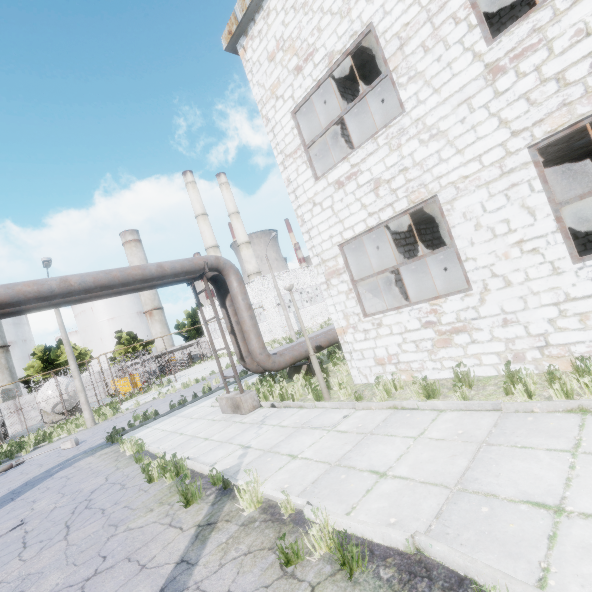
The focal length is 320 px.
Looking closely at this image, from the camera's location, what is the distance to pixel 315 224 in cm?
919

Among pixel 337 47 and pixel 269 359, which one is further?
pixel 269 359

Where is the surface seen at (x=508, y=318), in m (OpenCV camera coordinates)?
(4.09, 0.44, 6.18)

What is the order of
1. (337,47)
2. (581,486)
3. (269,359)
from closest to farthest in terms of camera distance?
(581,486), (337,47), (269,359)

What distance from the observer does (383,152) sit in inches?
286

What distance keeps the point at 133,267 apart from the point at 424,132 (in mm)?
8172

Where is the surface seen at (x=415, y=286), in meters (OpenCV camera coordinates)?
(4.63, -0.36, 12.40)

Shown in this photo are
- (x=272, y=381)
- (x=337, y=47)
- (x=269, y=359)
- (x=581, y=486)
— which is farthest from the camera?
(x=272, y=381)

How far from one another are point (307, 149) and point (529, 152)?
5.29m

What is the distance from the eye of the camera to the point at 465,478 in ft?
12.6

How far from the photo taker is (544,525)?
9.51ft

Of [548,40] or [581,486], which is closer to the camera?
[581,486]

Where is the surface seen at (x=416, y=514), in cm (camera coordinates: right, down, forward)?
(133, 242, 355)

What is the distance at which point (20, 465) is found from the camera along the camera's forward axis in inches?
586

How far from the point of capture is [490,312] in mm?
6384

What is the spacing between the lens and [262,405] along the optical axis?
34.0 feet

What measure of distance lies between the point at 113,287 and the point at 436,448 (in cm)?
858

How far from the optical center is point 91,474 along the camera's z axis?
943 centimetres

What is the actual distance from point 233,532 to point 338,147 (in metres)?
11.4

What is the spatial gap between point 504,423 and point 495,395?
1084 mm

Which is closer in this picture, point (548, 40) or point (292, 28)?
point (548, 40)

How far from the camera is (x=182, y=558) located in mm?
4173

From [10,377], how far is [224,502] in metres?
93.2
